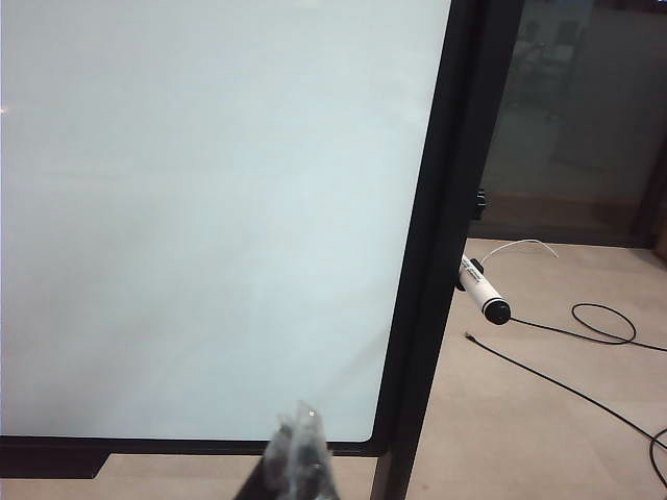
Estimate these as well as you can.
Lateral shift needed to align the end effector with the pen @ 484,292?
=> 94 millimeters to the right.
How far must the jaws travel forward to reach the level of the pen @ 484,292?
=> 174 millimeters.
